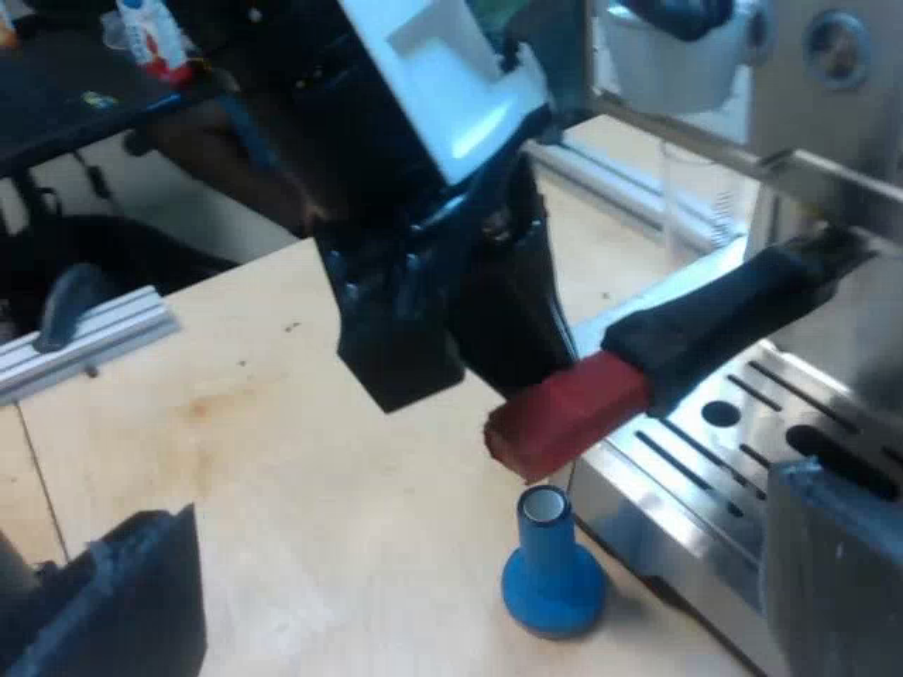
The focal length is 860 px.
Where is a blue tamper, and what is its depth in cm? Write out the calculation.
Position in the image: (553, 571)
Opposite edges: (510, 553), (603, 574)
Size in pixels = sqrt((603 - 510)**2 + (574 - 553)**2) = 95 px
True size ~ 4.6 cm
Depth = focal length * true size / size in pixels = 860 * 4.6 / 95 = 41.6 cm
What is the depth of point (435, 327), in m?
0.181
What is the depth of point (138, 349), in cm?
62.5
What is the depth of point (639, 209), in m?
0.655
